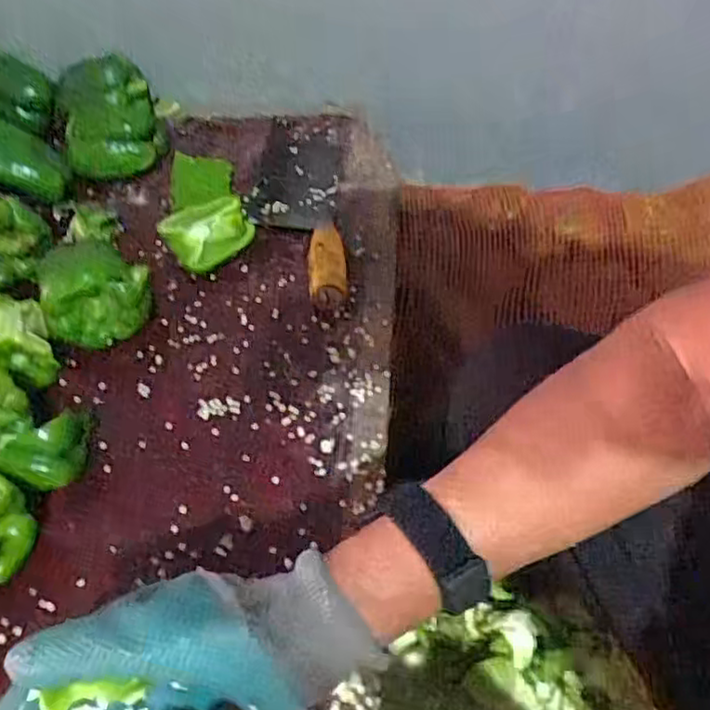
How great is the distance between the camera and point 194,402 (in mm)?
513

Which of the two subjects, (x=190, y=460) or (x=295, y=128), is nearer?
(x=190, y=460)

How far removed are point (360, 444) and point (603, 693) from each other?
0.246m

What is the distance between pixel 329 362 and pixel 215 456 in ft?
0.371

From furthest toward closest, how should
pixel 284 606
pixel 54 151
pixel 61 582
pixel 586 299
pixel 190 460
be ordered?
pixel 586 299, pixel 54 151, pixel 190 460, pixel 61 582, pixel 284 606

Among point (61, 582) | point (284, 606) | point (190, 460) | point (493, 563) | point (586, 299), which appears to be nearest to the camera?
point (284, 606)

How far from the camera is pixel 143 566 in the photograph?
1.430 feet

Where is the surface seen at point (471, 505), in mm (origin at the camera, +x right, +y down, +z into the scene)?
(51, 66, 302)

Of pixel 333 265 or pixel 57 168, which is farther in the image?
pixel 57 168

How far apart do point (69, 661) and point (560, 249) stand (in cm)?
61.6

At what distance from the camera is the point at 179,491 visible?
46.5 centimetres

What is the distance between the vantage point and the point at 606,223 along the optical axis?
709mm

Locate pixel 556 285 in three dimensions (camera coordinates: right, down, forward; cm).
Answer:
(22.7, -7.8, 77.6)

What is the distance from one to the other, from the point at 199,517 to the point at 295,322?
0.588 feet

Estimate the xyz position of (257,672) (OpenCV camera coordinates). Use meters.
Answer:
(-0.039, 0.128, 0.277)

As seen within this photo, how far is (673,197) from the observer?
0.705 metres

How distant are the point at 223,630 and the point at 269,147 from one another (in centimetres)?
51.3

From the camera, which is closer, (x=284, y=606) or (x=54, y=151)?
(x=284, y=606)

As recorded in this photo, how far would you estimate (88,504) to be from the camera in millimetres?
449

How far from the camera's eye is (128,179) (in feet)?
2.218

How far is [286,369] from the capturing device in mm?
531

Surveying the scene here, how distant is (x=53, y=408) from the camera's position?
51.4 cm

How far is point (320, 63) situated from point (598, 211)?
0.328 metres
